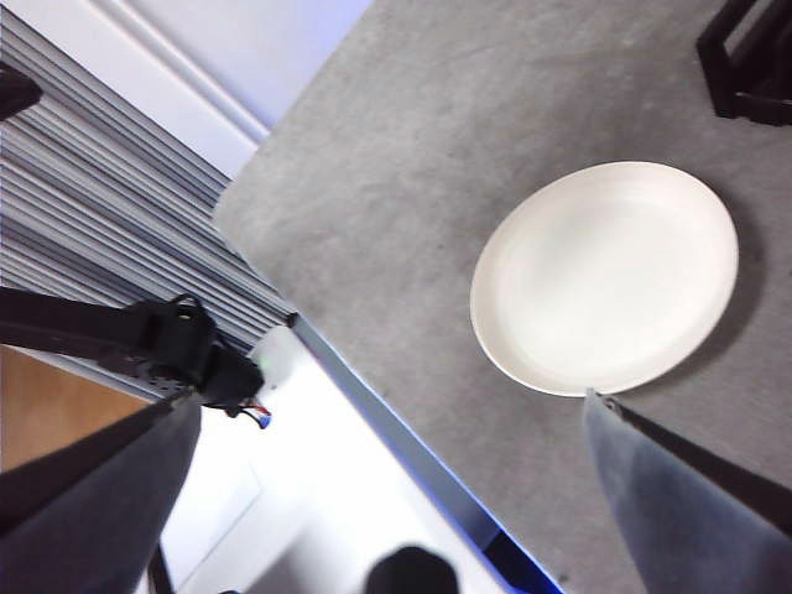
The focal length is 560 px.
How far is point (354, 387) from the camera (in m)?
0.550
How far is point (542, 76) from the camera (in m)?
0.590
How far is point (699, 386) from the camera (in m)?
0.366
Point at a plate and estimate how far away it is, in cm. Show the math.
Position in the image: (603, 281)
Edge pixels: (479, 342), (729, 217)
Apparent size = √((729 - 479)² + (342 - 217)²) = 280 px
Actual size ≈ 19.9 cm
Distance from the camera = focal length · actual size / apparent size = 560 · 19.9 / 280 = 39.8 cm
